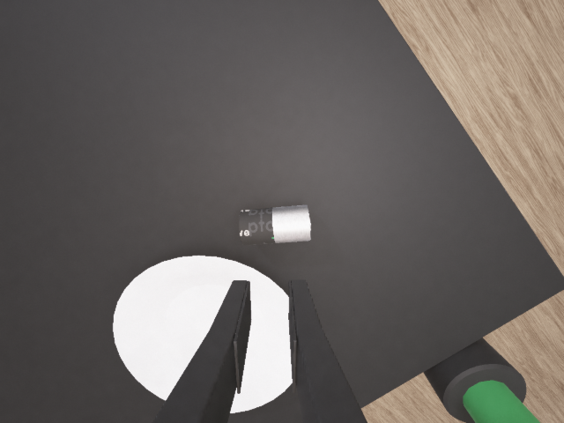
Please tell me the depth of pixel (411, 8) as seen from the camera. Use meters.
0.92 m
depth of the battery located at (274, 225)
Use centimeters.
19 cm
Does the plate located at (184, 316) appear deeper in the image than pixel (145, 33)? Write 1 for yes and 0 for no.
1
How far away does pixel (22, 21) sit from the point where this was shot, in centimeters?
18 cm
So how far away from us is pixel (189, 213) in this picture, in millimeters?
221 mm
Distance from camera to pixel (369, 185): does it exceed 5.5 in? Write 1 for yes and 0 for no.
1
